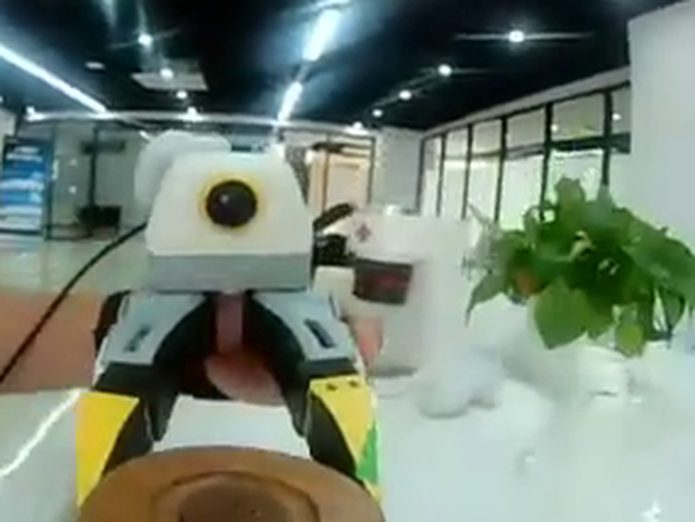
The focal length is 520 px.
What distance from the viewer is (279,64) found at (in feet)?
16.661

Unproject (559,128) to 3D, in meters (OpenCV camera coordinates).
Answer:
(2.164, -1.348, 4.788)

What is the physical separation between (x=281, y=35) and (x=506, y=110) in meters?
2.780

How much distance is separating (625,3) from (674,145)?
1.137 metres

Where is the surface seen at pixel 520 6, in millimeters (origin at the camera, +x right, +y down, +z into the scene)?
(1384, -1936, 3454)

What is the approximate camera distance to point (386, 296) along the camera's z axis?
0.604 metres

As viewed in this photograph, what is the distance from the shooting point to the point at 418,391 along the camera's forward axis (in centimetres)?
58.8

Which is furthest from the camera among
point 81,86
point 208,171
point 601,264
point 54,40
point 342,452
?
point 81,86

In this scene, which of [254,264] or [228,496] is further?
[254,264]

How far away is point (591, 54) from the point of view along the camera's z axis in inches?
157.70

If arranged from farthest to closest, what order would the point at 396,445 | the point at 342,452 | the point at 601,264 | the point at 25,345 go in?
the point at 601,264 > the point at 396,445 > the point at 25,345 > the point at 342,452

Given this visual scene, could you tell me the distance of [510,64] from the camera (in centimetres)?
459.0

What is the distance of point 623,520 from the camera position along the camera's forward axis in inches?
13.75

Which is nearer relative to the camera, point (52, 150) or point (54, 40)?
point (54, 40)

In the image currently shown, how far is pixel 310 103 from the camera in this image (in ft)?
18.802

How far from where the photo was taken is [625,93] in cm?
382.4

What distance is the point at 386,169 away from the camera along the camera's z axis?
5.906 metres

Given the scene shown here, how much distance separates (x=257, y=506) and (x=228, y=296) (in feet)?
0.473

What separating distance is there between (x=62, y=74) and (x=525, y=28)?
466.6 centimetres

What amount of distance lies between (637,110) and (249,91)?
4.064 meters

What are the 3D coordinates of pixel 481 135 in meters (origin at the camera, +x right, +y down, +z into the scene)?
(1.606, -1.478, 5.840)

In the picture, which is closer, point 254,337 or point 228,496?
point 228,496

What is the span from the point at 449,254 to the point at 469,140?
570.4 cm
